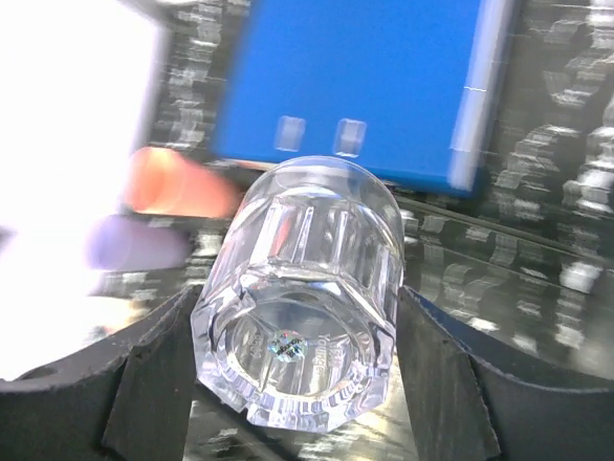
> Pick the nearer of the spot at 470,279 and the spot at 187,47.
the spot at 470,279
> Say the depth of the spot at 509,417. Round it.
6cm
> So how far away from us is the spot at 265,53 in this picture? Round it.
54cm
